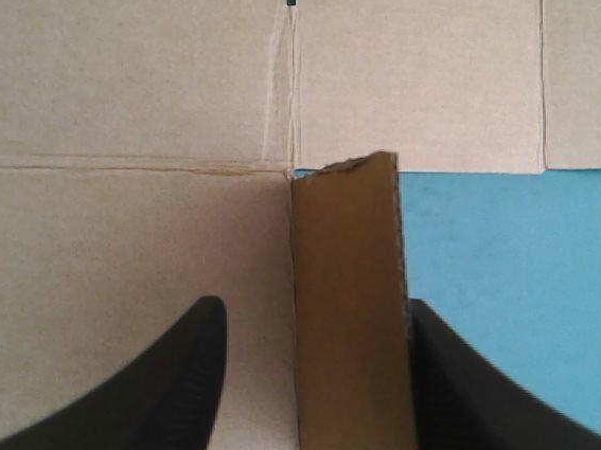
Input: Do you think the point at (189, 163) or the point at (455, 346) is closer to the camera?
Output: the point at (455, 346)
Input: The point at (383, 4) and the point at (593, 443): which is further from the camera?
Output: the point at (383, 4)
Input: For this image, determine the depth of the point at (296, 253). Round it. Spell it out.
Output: nineteen centimetres
